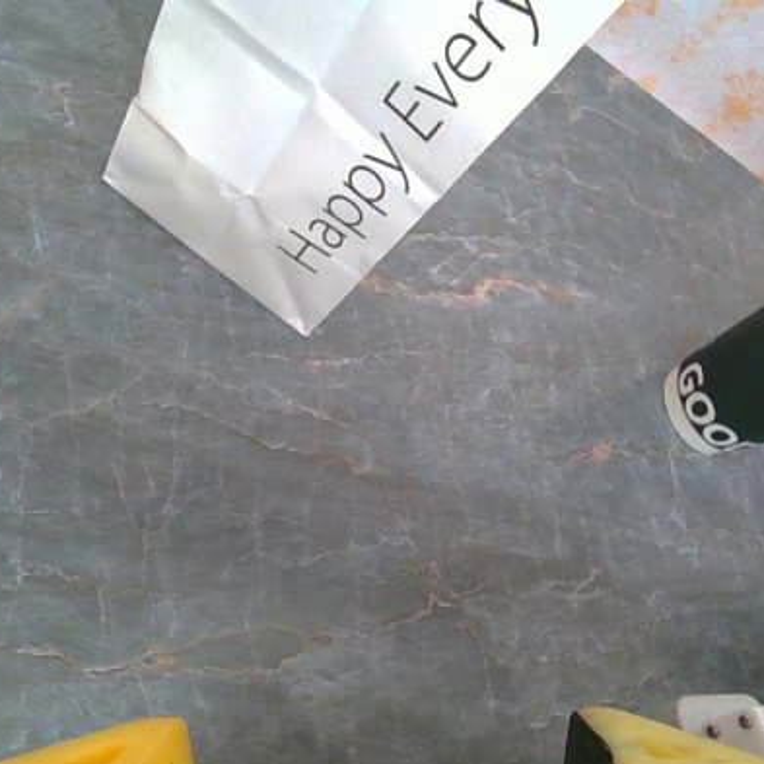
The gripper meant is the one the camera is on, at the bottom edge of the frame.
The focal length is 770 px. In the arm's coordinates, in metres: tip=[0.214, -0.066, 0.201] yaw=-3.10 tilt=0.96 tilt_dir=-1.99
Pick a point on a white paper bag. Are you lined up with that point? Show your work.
White paper bag: pixel (294, 131)
Spot straight below the gripper: (65, 761)
Gap right in the image ≈ 0.034 m
Gap up in the image ≈ 0.206 m
Image right, in the arm's axes = (cos(yaw), sin(yaw)) = (cos(-3.10), sin(-3.10)) = (-0.999, -0.042)
Image up, in the arm's axes = (-sin(yaw), cos(yaw)) = (0.042, -0.999)
Move = gap right · image right + gap up · image up = 0.034 · (-0.999, -0.042) + 0.206 · (0.042, -0.999) = (-0.025, -0.207) m
Target = tip + move = (0.214, -0.066) + (-0.025, -0.207) = (0.189, -0.273) m
Length of the move = √((-0.025)² + (-0.207)²) = 0.209 m
Lined up (within 0.02 m)? 0.209 ≥ 0.02, so no
